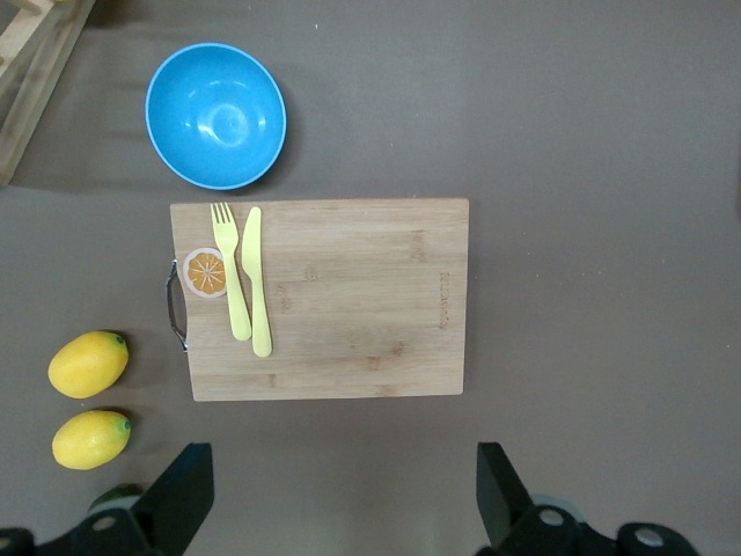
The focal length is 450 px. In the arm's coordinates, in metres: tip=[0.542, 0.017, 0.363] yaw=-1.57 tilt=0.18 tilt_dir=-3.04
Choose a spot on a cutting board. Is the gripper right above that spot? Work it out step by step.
Cutting board: pixel (364, 275)
Spot straight below the gripper: (358, 255)
Error right in the image ≈ 0.006 m
Error up in the image ≈ -0.023 m
Image right, in the arm's axes = (cos(yaw), sin(yaw)) = (cos(-1.57), sin(-1.57)) = (0.001, -1.000)
Image up, in the arm's axes = (-sin(yaw), cos(yaw)) = (1.000, 0.001)
Move = error right × image right + error up × image up = 0.006 × (0.001, -1.000) + (-0.023) × (1.000, 0.001) = (-0.023, -0.006) m
New position = tip + move = (0.542, 0.017) + (-0.023, -0.006) = (0.519, 0.011) m
Distance to move = √((-0.023)² + (-0.006)²) = 0.024 m
Lined up (within 0.02 m)? 0.024 ≥ 0.02, so no
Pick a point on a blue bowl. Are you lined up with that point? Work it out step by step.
Blue bowl: pixel (214, 103)
Spot straight below the gripper: (358, 255)
Error right in the image ≈ -0.143 m
Error up in the image ≈ 0.164 m
Image right, in the arm's axes = (cos(yaw), sin(yaw)) = (cos(-1.57), sin(-1.57)) = (0.001, -1.000)
Image up, in the arm's axes = (-sin(yaw), cos(yaw)) = (1.000, 0.001)
Move = error right × image right + error up × image up = -0.143 × (0.001, -1.000) + 0.164 × (1.000, 0.001) = (0.164, 0.143) m
New position = tip + move = (0.542, 0.017) + (0.164, 0.143) = (0.706, 0.160) m
Distance to move = √(0.164² + 0.143²) = 0.218 m
Lined up (within 0.02 m)? 0.218 ≥ 0.02, so no
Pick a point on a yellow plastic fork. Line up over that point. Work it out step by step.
Yellow plastic fork: pixel (225, 226)
Spot straight below the gripper: (358, 255)
Error right in the image ≈ -0.143 m
Error up in the image ≈ 0.037 m
Image right, in the arm's axes = (cos(yaw), sin(yaw)) = (cos(-1.57), sin(-1.57)) = (0.001, -1.000)
Image up, in the arm's axes = (-sin(yaw), cos(yaw)) = (1.000, 0.001)
Move = error right × image right + error up × image up = -0.143 × (0.001, -1.000) + 0.037 × (1.000, 0.001) = (0.037, 0.143) m
New position = tip + move = (0.542, 0.017) + (0.037, 0.143) = (0.579, 0.160) m
Distance to move = √(0.037² + 0.143²) = 0.148 m
Lined up already (within 0.02 m)? 0.148 ≥ 0.02, so no
